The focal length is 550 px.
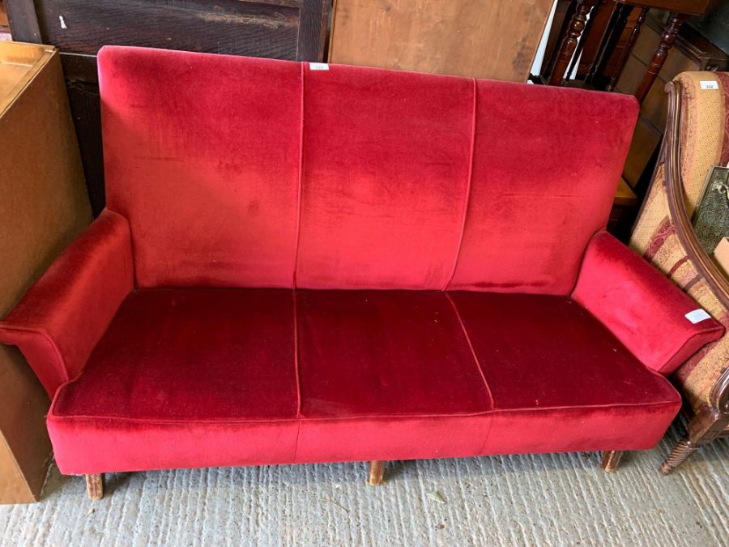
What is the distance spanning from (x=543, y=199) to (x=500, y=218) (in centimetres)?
14

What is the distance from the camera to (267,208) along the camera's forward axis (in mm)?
1532

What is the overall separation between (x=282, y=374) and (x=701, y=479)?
136 centimetres

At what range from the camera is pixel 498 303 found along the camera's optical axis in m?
1.71

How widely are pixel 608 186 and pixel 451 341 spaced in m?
0.72

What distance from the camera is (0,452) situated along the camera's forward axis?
4.10 ft

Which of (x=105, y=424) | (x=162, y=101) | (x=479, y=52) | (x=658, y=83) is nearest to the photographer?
(x=105, y=424)

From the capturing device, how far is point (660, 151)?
1753 millimetres

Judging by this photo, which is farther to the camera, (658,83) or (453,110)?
(658,83)

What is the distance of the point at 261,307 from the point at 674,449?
130 cm

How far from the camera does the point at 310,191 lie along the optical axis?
1536mm

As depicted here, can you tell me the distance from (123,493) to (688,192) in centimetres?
185

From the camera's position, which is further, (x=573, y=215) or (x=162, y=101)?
(x=573, y=215)

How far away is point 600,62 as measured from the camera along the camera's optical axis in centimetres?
233

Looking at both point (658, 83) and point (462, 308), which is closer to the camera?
point (462, 308)

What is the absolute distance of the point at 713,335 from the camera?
1456mm

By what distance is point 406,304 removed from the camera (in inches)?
64.9

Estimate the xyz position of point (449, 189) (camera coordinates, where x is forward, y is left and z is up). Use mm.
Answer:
(1598, -248, 244)

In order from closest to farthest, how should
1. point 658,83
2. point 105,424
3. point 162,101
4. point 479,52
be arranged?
point 105,424 < point 162,101 < point 479,52 < point 658,83

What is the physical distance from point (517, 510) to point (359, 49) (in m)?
1.39

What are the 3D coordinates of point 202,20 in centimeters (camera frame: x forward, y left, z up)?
(150, 44, 69)

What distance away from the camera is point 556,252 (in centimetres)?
173

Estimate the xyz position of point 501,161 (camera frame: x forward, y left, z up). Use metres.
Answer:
(1.60, -0.40, 0.33)
